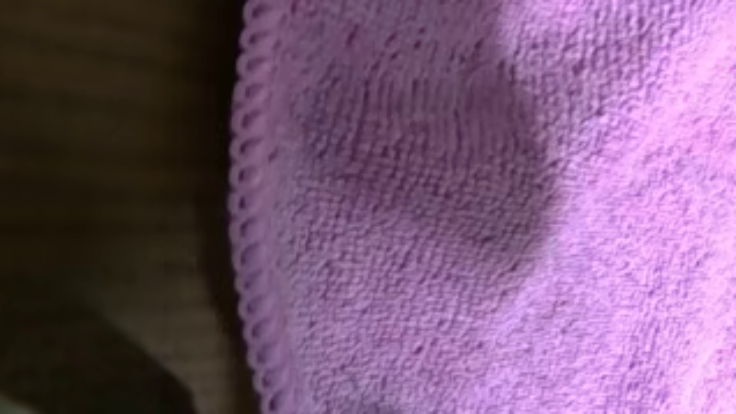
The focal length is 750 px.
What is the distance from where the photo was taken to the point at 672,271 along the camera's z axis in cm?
15.5

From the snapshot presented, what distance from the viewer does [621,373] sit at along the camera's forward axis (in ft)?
0.509

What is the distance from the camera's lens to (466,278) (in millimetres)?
117

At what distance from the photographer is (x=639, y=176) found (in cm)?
14.1

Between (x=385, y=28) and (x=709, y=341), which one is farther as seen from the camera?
(x=709, y=341)

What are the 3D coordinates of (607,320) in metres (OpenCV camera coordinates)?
(0.049, 0.023, 0.149)

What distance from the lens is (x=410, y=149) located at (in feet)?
0.350

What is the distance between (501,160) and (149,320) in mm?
56

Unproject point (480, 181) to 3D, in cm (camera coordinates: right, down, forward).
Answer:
(1.7, -0.4, 11.4)

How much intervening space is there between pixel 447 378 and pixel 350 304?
27 mm

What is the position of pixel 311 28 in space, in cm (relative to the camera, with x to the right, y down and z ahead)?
(-0.7, -2.1, 9.2)

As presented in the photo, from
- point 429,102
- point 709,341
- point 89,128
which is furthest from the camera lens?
point 709,341

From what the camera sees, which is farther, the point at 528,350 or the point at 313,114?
the point at 528,350

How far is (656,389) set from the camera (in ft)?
0.523

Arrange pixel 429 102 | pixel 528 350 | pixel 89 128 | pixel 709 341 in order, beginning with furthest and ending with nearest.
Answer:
pixel 709 341 > pixel 528 350 > pixel 429 102 > pixel 89 128

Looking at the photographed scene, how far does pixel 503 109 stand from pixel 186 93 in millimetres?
50

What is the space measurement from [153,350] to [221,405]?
0.014m

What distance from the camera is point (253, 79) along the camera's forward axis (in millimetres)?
87

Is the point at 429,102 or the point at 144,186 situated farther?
the point at 429,102

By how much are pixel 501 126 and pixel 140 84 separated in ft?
0.180

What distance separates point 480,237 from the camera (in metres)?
0.116

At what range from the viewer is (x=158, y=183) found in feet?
0.289
